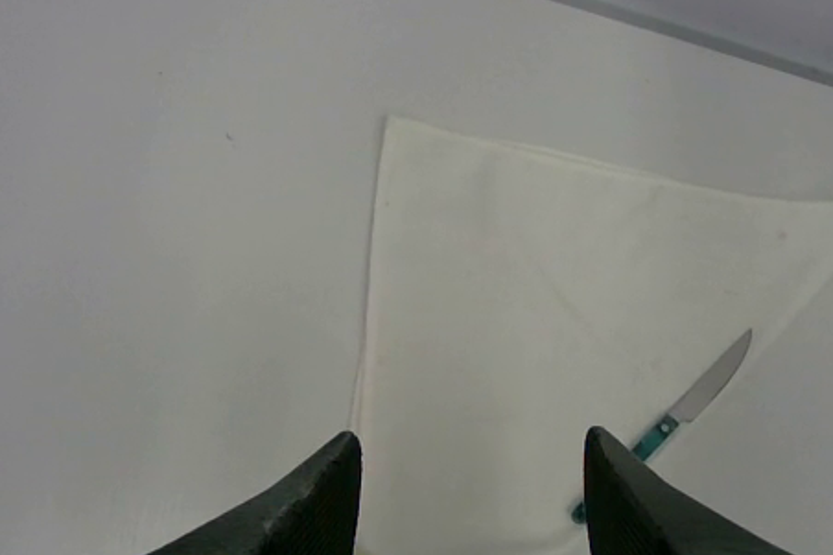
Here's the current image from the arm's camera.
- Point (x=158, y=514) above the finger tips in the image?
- No.
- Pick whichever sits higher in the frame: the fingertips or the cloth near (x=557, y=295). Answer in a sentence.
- The cloth near (x=557, y=295) is higher in the frame.
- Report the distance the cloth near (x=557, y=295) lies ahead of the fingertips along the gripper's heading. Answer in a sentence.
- For the fingertips to be even with the cloth near (x=557, y=295), the arm must advance 31 cm.
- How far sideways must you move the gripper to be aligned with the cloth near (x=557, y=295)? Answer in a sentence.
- The lateral move that lines the hand up with the cloth near (x=557, y=295) is 7 cm to the right.
